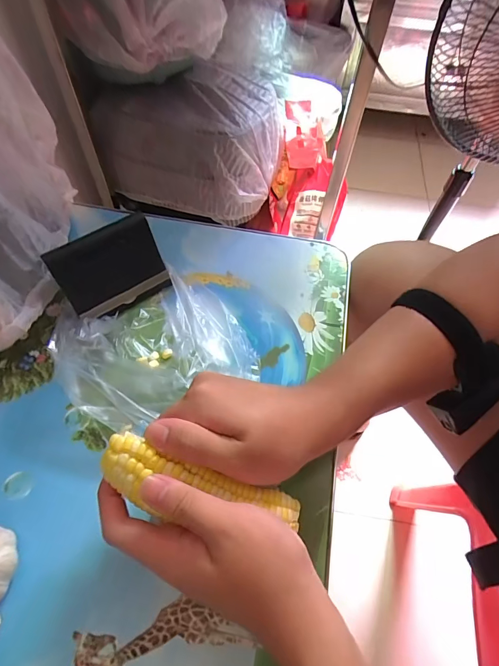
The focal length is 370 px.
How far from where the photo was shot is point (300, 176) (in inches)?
30.16

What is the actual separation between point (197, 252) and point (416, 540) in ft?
2.257

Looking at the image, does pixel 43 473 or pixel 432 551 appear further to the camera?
pixel 432 551

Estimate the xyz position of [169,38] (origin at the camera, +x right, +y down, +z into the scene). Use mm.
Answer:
(-137, -501, 626)

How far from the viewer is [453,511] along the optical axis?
1.794 feet

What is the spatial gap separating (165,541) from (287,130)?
92.3 cm

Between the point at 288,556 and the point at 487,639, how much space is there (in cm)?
42.5

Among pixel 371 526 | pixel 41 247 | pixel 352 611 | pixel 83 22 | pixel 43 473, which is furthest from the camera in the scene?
pixel 371 526

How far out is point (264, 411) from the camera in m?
0.225

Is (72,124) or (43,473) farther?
(72,124)

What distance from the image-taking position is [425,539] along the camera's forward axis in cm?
70.9

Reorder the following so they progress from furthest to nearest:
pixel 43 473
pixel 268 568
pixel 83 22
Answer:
1. pixel 83 22
2. pixel 43 473
3. pixel 268 568

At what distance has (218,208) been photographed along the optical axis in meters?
0.773

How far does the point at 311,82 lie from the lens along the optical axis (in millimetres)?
979

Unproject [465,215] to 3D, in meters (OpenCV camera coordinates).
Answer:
(0.784, -0.426, 1.332)

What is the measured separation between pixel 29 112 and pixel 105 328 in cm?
26.8

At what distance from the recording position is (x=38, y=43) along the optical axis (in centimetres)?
55.6

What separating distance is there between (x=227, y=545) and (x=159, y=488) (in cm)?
4.7

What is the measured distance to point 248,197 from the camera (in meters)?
0.761

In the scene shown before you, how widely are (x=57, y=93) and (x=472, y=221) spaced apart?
134.8cm

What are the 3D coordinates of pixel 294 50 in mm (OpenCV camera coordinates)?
(138, -867, 1127)

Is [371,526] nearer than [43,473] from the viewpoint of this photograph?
No

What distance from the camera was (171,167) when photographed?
0.711 m
